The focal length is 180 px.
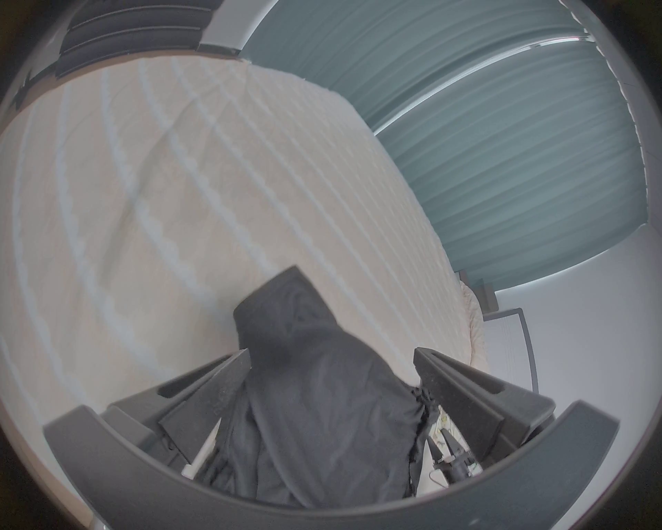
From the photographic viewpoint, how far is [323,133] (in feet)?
1.410

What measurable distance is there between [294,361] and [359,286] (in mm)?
173

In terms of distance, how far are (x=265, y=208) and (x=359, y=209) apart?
24.5 cm

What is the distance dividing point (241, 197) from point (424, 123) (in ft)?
4.449

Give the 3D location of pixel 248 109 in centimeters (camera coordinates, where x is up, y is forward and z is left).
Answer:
(30.1, 25.7, 15.9)

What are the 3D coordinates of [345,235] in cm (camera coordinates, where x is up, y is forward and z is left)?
(5.5, 33.1, -2.8)

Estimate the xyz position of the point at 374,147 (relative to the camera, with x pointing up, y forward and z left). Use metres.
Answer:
(0.568, 0.753, -0.213)

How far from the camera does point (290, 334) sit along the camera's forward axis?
18.9 cm

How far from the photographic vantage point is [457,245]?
4.397 feet

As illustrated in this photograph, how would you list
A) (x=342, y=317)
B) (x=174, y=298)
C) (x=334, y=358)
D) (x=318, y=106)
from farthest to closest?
(x=318, y=106)
(x=342, y=317)
(x=334, y=358)
(x=174, y=298)

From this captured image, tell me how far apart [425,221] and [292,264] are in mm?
927

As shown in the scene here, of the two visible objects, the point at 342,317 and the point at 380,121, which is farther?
the point at 380,121

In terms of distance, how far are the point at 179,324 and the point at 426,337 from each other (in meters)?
0.554

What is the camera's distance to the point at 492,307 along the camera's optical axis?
4.072ft

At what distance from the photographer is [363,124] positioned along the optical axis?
80.3 cm

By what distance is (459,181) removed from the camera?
1.046 m

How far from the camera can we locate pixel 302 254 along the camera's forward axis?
0.810 feet

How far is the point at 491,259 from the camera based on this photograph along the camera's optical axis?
125.1 centimetres

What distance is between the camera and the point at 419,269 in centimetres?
56.9

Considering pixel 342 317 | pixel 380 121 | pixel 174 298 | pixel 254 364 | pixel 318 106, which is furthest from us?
pixel 380 121

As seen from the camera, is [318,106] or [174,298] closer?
[174,298]

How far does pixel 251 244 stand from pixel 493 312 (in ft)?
6.150
